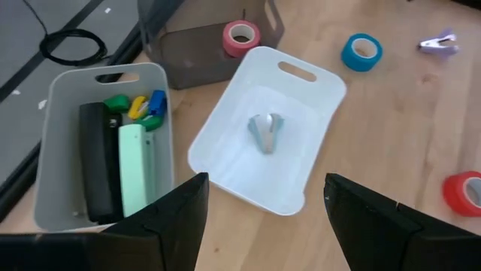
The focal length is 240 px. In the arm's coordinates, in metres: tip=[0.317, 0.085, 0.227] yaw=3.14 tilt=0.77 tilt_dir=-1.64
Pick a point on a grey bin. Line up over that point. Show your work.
Grey bin: at (67, 89)
Spot straight below the gripper: (240, 225)
Offset right in the picture ≈ -0.225 m
Offset up in the picture ≈ 0.158 m
Picture right, in the arm's axes = (cos(yaw), sin(yaw)) = (cos(3.14), sin(3.14)) = (-1.000, 0.002)
Picture up, in the arm's axes = (-sin(yaw), cos(yaw)) = (-0.002, -1.000)
Move = offset right × picture right + offset up × picture up = -0.225 × (-1.000, 0.002) + 0.158 × (-0.002, -1.000) = (0.225, -0.158) m
New position = tip + move = (0.317, 0.085) + (0.225, -0.158) = (0.542, -0.073) m
Distance to move = √(0.225² + (-0.158)²) = 0.275 m
Lined up before the move (within 0.02 m)? 0.275 ≥ 0.02, so no
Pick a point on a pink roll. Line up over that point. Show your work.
Pink roll: at (240, 37)
Spot straight below the gripper: (240, 225)
Offset right in the picture ≈ 0.001 m
Offset up in the picture ≈ 0.312 m
Picture right, in the arm's axes = (cos(yaw), sin(yaw)) = (cos(3.14), sin(3.14)) = (-1.000, 0.002)
Picture up, in the arm's axes = (-sin(yaw), cos(yaw)) = (-0.002, -1.000)
Move = offset right × picture right + offset up × picture up = 0.001 × (-1.000, 0.002) + 0.312 × (-0.002, -1.000) = (-0.002, -0.312) m
New position = tip + move = (0.317, 0.085) + (-0.002, -0.312) = (0.315, -0.227) m
Distance to move = √((-0.002)² + (-0.312)²) = 0.312 m
Lined up before the move (within 0.02 m)? 0.312 ≥ 0.02, so no
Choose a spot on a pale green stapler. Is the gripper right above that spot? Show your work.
Pale green stapler: at (131, 169)
Spot straight below the gripper: (240, 225)
Offset right in the picture ≈ -0.133 m
Offset up in the picture ≈ 0.060 m
Picture right, in the arm's axes = (cos(yaw), sin(yaw)) = (cos(3.14), sin(3.14)) = (-1.000, 0.002)
Picture up, in the arm's axes = (-sin(yaw), cos(yaw)) = (-0.002, -1.000)
Move = offset right × picture right + offset up × picture up = -0.133 × (-1.000, 0.002) + 0.060 × (-0.002, -1.000) = (0.133, -0.060) m
New position = tip + move = (0.317, 0.085) + (0.133, -0.060) = (0.450, 0.025) m
Distance to move = √(0.133² + (-0.060)²) = 0.146 m
Lined up (within 0.02 m)? 0.146 ≥ 0.02, so no
